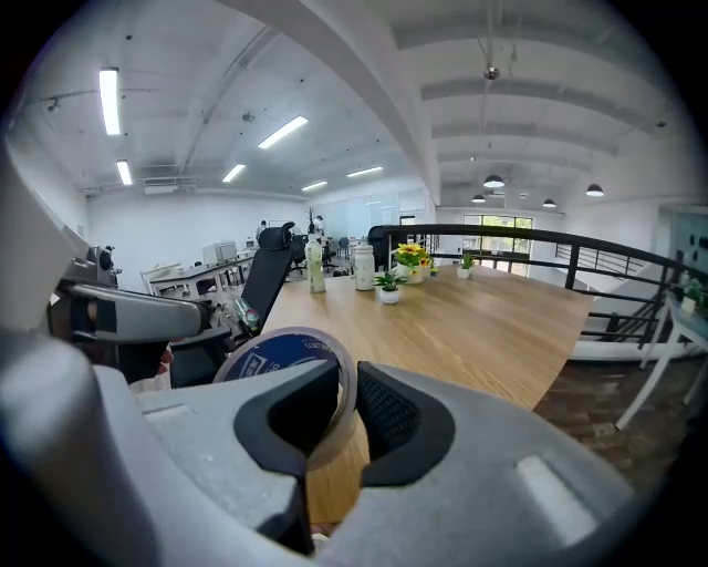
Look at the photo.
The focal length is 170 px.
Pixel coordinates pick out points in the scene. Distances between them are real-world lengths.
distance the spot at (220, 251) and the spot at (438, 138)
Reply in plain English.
Straight-line distance, the spot at (220, 251) to the spot at (438, 138): 16.9 ft.
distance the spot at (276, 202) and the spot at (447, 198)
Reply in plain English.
Straight-line distance, the spot at (276, 202) to the spot at (447, 198): 20.8 ft.
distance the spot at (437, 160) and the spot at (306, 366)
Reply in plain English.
Straight-line distance, the spot at (437, 160) to the spot at (306, 366): 19.8 ft.
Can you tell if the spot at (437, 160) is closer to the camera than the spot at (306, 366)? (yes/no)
no
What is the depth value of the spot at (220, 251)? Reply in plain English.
The spot at (220, 251) lies at roughly 6.0 ft from the camera.
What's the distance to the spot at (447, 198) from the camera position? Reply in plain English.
Relative to the camera, the spot at (447, 198) sits at a depth of 17.4 ft.
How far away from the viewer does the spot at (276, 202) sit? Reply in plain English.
The spot at (276, 202) has a depth from the camera of 18.4 ft.
